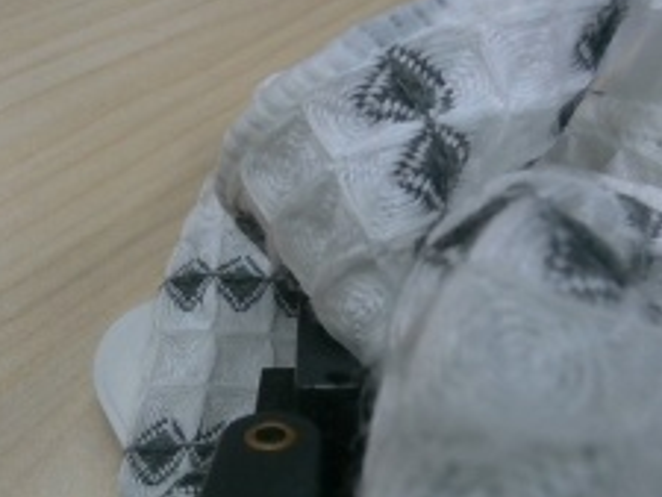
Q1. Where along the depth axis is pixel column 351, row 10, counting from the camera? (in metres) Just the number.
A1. 0.230

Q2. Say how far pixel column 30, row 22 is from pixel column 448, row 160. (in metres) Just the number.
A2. 0.167

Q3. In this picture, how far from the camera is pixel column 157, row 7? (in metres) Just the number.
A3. 0.214

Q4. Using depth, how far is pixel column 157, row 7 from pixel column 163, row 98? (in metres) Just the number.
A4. 0.044

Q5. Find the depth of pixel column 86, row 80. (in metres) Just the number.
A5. 0.190

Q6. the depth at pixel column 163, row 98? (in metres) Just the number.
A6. 0.190

